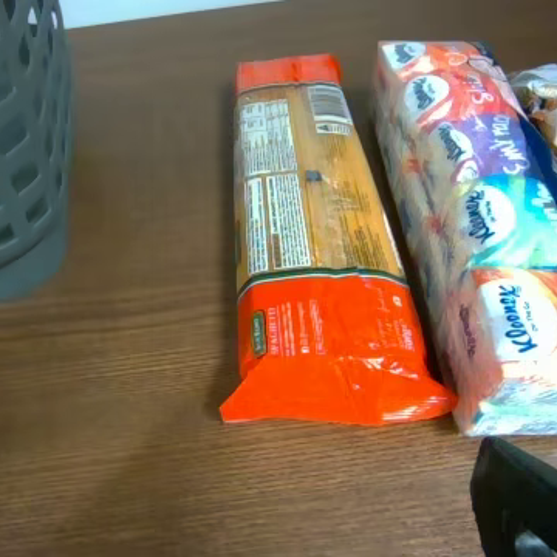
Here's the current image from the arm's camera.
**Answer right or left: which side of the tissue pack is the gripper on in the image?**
left

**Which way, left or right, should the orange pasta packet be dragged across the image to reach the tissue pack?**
right

